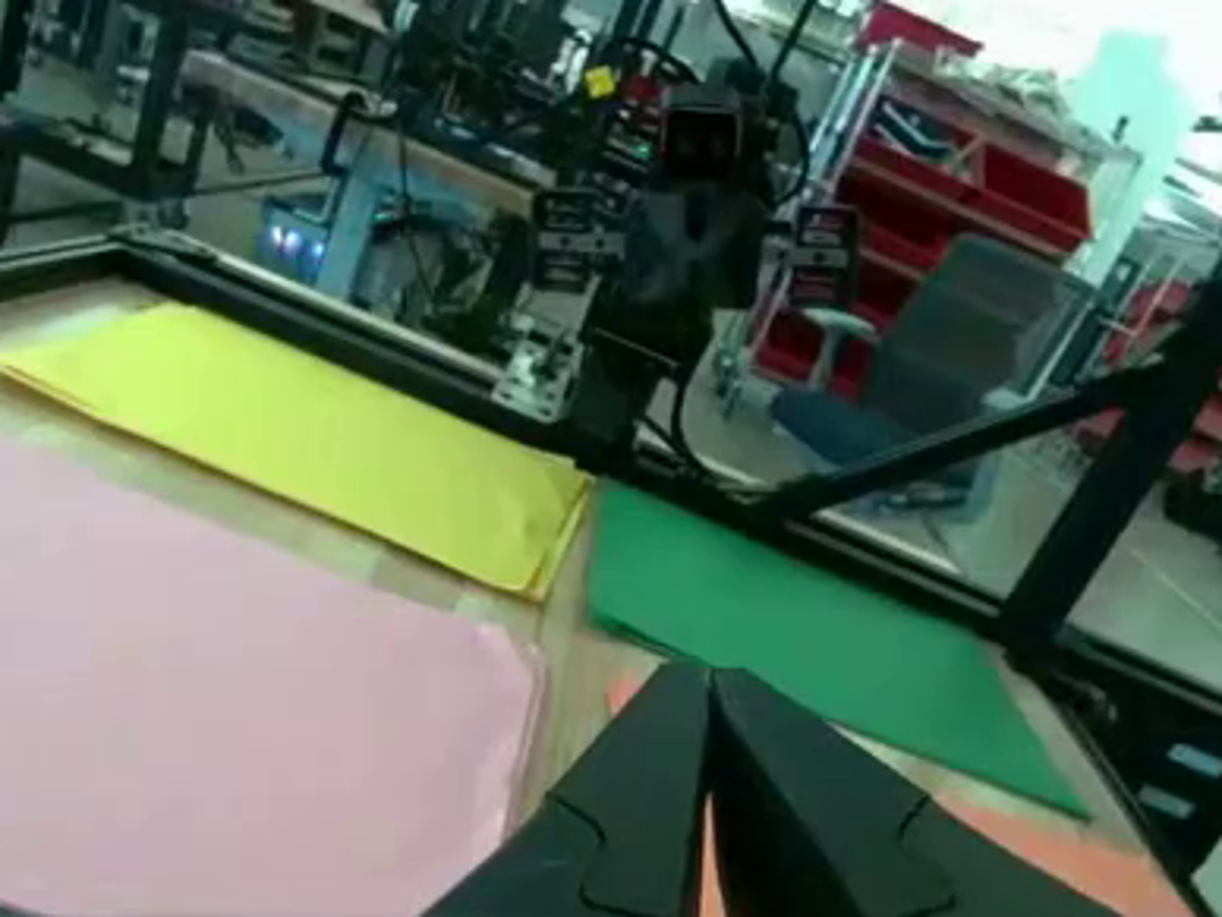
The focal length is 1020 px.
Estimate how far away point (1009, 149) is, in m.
3.52
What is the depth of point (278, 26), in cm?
307.1
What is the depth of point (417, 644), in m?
0.44
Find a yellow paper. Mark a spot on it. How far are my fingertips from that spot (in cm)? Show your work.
Where the fingertips would meet: pixel (698, 717), depth ≈ 11.0 cm
Yellow paper: pixel (171, 373), depth ≈ 58.6 cm
Forward = object depth - fingertip depth = 58.6 - 11.0 = 47.6 cm
Right of the fingertips ≈ -25.9 cm
Down from the fingertips ≈ -11.4 cm
Distance = sqrt(forward^2 + right^2 + down^2) = sqrt(47.6^2 + (-25.9)^2 + (-11.4)^2) = 55.4 cm
